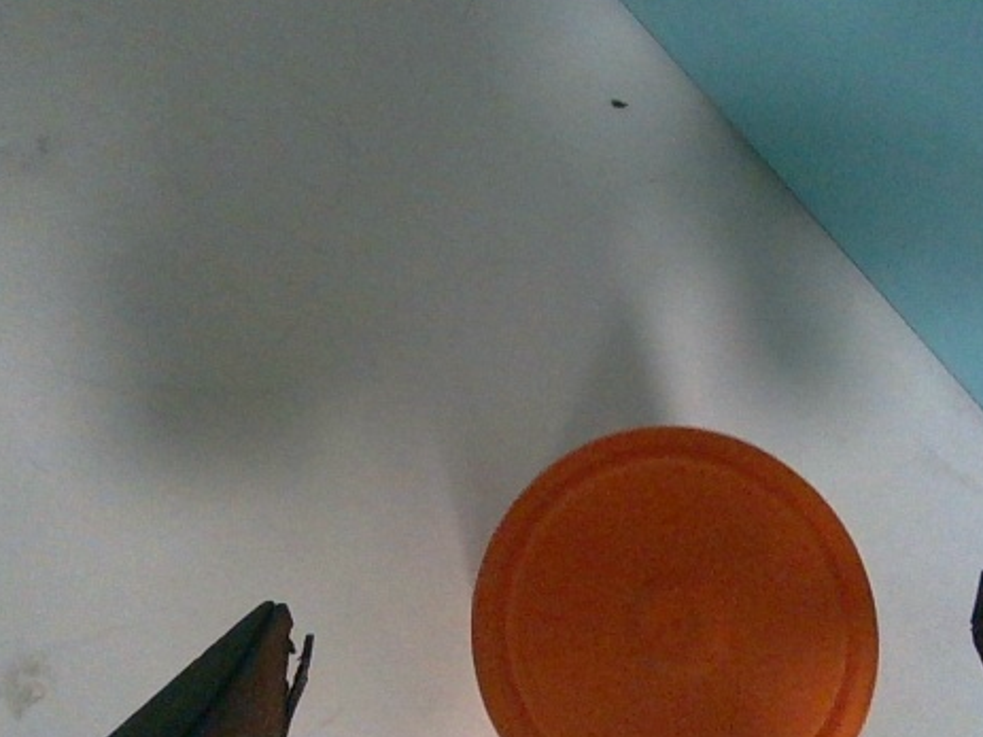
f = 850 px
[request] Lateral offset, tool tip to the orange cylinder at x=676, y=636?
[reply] Right: 0.7 centimetres
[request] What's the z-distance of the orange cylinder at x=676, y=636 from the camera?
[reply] Roughly 8.9 centimetres
